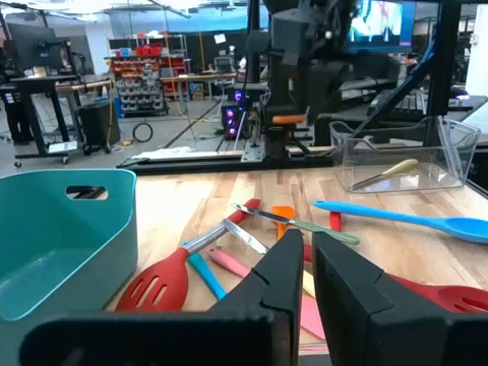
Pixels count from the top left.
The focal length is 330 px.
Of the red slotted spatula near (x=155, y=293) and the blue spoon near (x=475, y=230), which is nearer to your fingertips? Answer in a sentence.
The red slotted spatula is nearest.
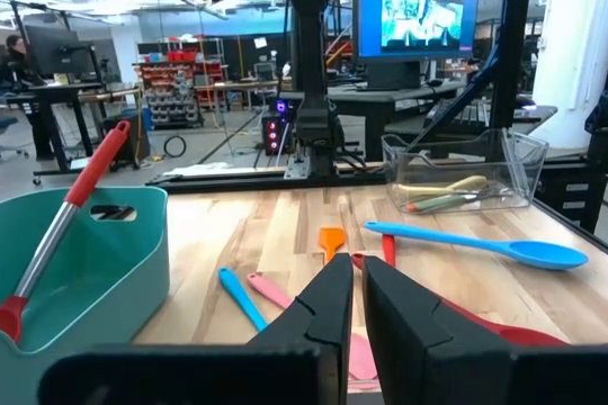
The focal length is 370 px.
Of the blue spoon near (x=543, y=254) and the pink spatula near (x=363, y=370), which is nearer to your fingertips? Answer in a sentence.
The pink spatula is nearest.
